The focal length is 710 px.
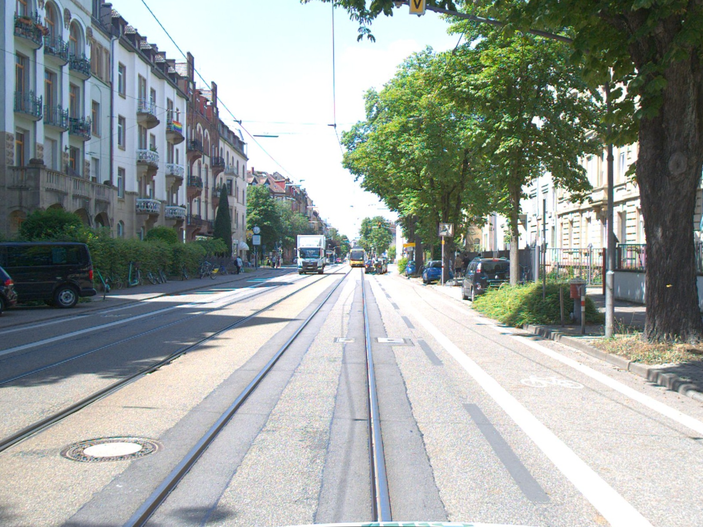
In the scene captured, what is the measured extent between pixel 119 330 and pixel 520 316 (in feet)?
31.5

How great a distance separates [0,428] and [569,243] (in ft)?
157

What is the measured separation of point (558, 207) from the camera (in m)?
53.4

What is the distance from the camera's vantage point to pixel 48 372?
385 inches

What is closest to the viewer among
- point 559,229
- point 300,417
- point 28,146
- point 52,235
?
point 300,417

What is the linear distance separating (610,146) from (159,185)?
51778 millimetres

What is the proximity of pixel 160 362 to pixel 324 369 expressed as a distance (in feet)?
8.39

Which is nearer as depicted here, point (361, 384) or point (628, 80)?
point (361, 384)

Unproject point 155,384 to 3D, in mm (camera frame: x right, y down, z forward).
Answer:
(-2404, 1411, 8829)

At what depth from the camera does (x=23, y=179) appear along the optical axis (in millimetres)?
33769

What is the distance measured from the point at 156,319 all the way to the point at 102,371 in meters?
8.92

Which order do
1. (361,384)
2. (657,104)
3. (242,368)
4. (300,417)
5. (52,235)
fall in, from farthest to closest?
(52,235), (657,104), (242,368), (361,384), (300,417)

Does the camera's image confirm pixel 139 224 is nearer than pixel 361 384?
No

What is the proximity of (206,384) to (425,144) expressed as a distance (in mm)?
29759

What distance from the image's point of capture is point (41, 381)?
905 centimetres

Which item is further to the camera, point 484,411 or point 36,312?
point 36,312

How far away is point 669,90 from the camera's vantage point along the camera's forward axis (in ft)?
35.6

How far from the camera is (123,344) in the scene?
1269 cm

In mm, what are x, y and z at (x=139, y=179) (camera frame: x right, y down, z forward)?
(-15732, -5941, 53287)

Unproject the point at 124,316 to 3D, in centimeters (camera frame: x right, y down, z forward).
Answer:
(-614, 136, 1950)

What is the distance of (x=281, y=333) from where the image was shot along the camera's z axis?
1467cm

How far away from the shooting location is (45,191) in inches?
1351

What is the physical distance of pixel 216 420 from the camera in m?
6.94
